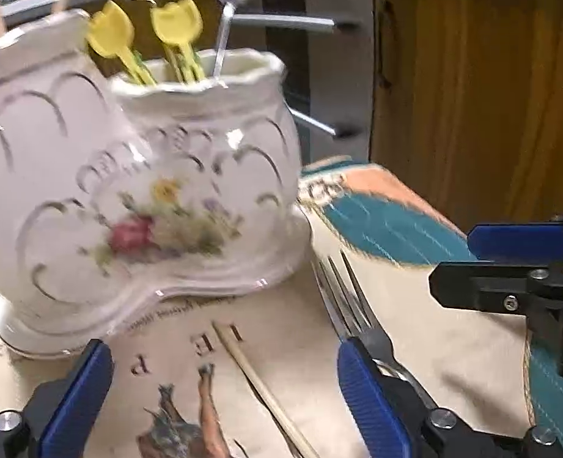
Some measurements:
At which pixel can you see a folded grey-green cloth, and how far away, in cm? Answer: Can't see any folded grey-green cloth
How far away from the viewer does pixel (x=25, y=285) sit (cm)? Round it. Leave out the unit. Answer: 12
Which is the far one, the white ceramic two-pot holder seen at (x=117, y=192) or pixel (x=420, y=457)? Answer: white ceramic two-pot holder seen at (x=117, y=192)
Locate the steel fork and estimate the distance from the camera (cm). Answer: (x=355, y=315), 19cm
